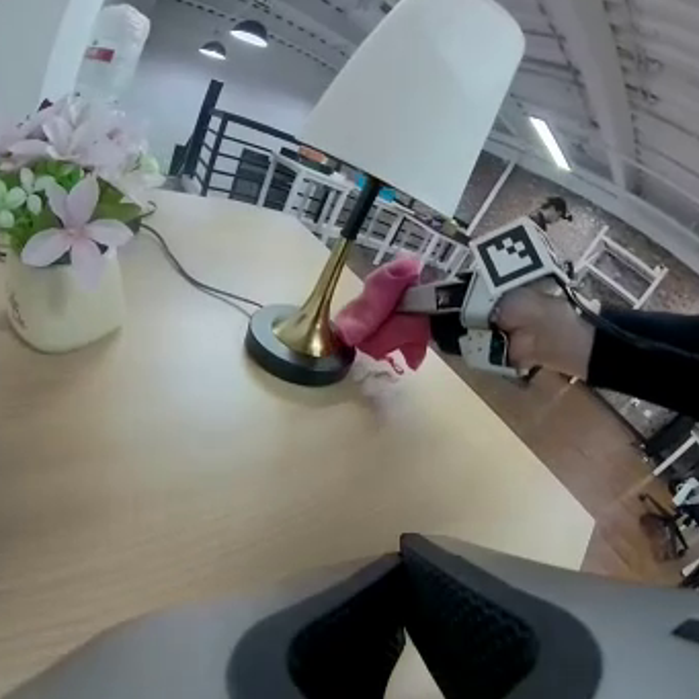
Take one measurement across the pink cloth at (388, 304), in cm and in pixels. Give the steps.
Actual span ≈ 13.1 cm
Edge pixels: (374, 357), (402, 257)
Span in the image = √((402 − 374)² + (357 − 257)²) = 104 px
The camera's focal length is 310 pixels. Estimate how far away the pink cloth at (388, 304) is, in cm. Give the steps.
Depth = focal length × actual span / span in the image = 310 × 13.1 / 104 = 39.0 cm
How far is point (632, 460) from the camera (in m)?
3.13
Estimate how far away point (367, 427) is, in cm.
32.2
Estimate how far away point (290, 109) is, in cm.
390.6
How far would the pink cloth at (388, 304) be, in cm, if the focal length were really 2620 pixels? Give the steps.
Depth = focal length × actual span / span in the image = 2620 × 13.1 / 104 = 330.0 cm
